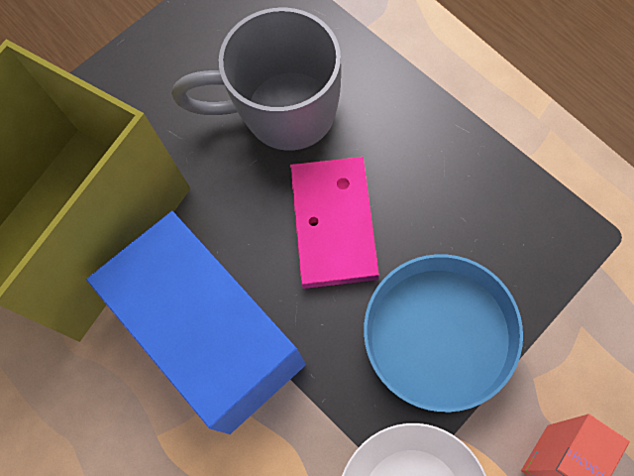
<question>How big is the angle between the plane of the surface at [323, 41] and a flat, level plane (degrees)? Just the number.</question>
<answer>88</answer>
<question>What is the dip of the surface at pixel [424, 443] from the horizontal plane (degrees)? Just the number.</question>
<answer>51</answer>
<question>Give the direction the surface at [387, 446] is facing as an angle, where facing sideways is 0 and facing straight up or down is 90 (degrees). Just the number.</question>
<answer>38</answer>
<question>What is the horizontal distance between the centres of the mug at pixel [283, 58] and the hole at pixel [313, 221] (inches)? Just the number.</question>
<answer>4</answer>
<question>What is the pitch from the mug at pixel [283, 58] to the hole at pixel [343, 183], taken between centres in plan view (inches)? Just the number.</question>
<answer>3</answer>
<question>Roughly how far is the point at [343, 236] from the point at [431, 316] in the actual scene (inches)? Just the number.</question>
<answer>3</answer>
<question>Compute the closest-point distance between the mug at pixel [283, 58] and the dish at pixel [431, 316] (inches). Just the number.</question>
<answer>5</answer>
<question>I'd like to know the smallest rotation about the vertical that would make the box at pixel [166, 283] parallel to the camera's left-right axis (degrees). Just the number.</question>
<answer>48</answer>
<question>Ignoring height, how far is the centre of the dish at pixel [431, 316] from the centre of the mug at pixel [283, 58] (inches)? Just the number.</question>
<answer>9</answer>
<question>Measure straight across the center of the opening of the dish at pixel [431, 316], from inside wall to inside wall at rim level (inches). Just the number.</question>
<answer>4</answer>
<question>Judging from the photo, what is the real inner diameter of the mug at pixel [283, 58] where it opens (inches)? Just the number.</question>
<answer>3</answer>
